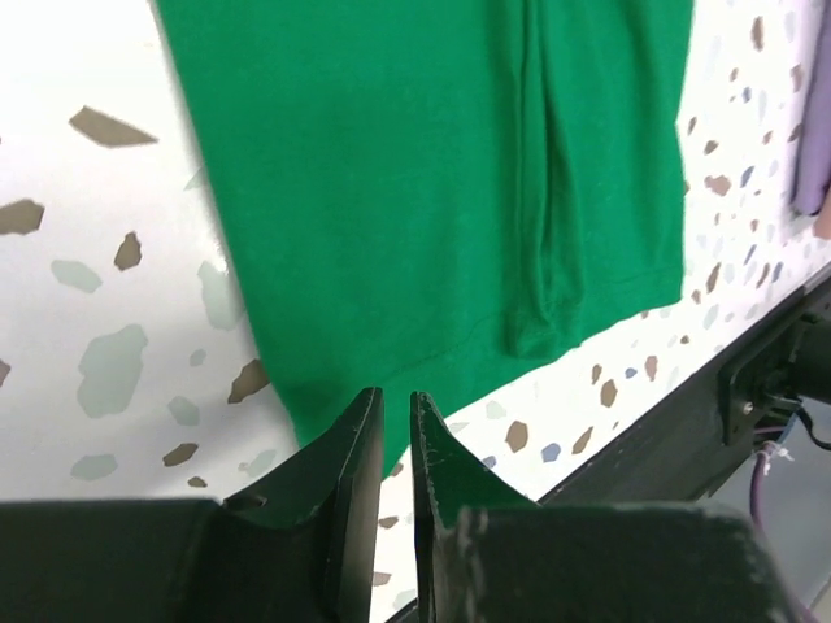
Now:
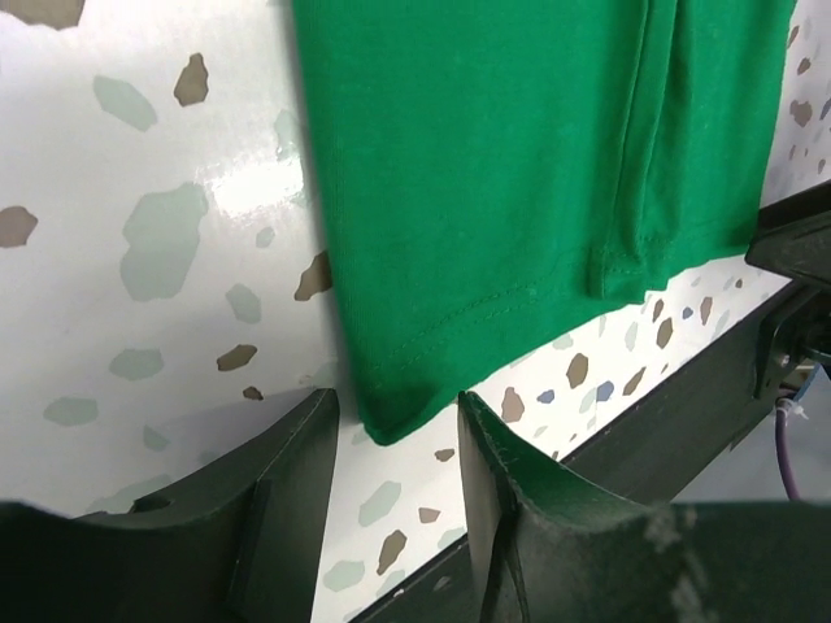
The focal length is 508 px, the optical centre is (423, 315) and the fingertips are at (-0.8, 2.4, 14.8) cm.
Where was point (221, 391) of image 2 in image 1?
[169, 482]
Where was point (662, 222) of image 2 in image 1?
[569, 287]
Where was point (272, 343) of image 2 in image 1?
[211, 439]
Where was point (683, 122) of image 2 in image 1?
[571, 203]
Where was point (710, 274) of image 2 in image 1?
[650, 334]
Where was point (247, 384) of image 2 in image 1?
[191, 475]
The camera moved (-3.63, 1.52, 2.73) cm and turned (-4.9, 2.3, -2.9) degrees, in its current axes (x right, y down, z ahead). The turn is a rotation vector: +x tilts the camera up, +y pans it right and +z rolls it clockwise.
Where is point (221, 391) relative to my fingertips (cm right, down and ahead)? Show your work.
Match in image 1: (169, 482)
Lens distortion: small
With the camera's turn undone = (169, 482) rotated by (4.9, -2.3, 2.9) degrees = (142, 425)
Parallax in x = 142 - 221 = -79 px
Pixels from centre = 142 - 423 = -281 px
Depth = (focal length * move right - pixels from centre * move ahead) / parallax = (508 * (-3.63) - (-281) * 2.73) / (-79) = (-1844.04 - (-767.13)) / (-79) = -1076.91 / (-79) = 13.6 cm
Right of the camera = (x - centre x) * depth / focal length = (221 - 423) * 13.6 / 508 = -5.4 cm
Down from the camera = (y - centre y) * depth / focal length = (391 - 315) * 13.6 / 508 = 2.0 cm
Offset = (right, down, depth) - fingertips = (-5.4, 2.0, 13.6) - (-0.8, 2.4, 14.8) = (-4.6, -0.4, -1.2) cm
Is that point where the fingertips would close? maybe
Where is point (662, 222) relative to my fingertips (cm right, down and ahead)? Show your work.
Match in image 1: (569, 287)
Lens distortion: small
With the camera's turn undone = (569, 287) rotated by (4.9, -2.3, 2.9) degrees = (551, 251)
Parallax in x = 551 - 662 = -111 px
Pixels from centre = 551 - 423 = 128 px
Depth = (focal length * move right - pixels from centre * move ahead) / parallax = (508 * (-3.63) - 128 * 2.73) / (-111) = (-1844.04 - 349.44) / (-111) = -2193.48 / (-111) = 19.8 cm
Right of the camera = (x - centre x) * depth / focal length = (662 - 423) * 19.8 / 508 = 9.3 cm
Down from the camera = (y - centre y) * depth / focal length = (222 - 315) * 19.8 / 508 = -3.6 cm
Offset = (right, down, depth) - fingertips = (9.3, -3.6, 19.8) - (-0.8, 2.4, 14.8) = (10.1, -6.0, 5.0) cm
Is that point where the fingertips would close? no
